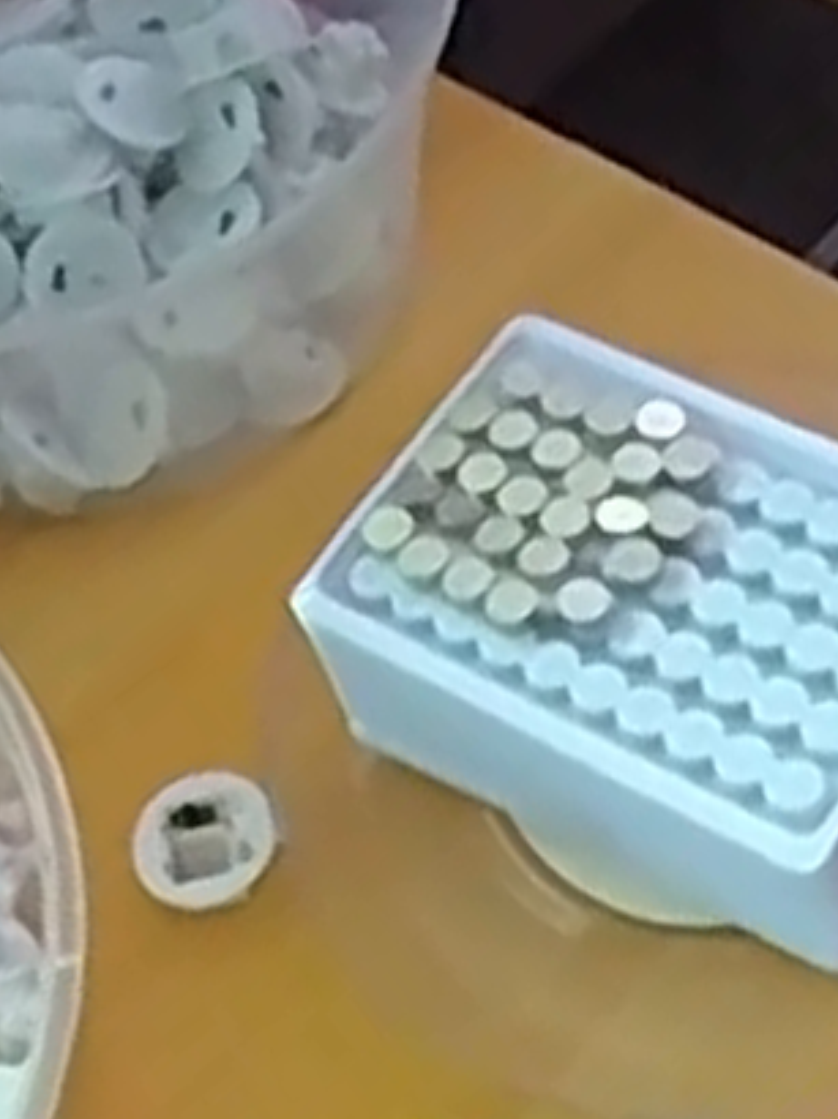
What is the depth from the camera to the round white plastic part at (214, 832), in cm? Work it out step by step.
Edges: (131, 841), (279, 841)
Real size across the line of sight ~ 3.4 cm
Size in the image = 279 - 131 = 148 px
Focal length ~ 2070 px
Depth = focal length * real size / size in the image = 2070 * 3.4 / 148 = 47.6 cm
